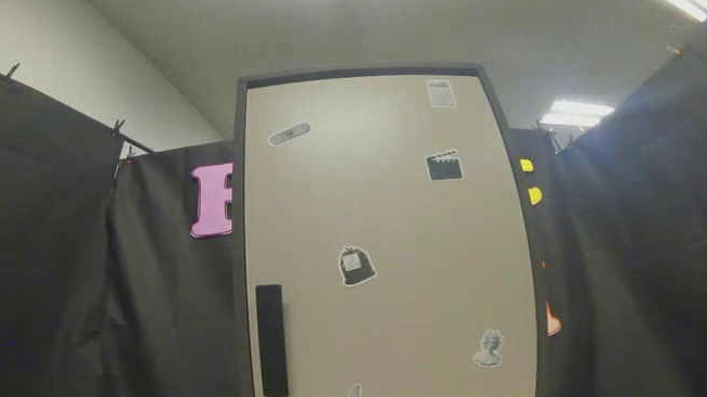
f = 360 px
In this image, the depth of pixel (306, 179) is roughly 443 mm.
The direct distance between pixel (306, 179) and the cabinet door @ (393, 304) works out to 203 mm.
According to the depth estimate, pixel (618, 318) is 790 mm from the camera.
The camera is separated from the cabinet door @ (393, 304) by 384 mm.
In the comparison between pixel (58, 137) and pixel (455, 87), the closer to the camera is pixel (455, 87).
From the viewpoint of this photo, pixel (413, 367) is 356 mm away.
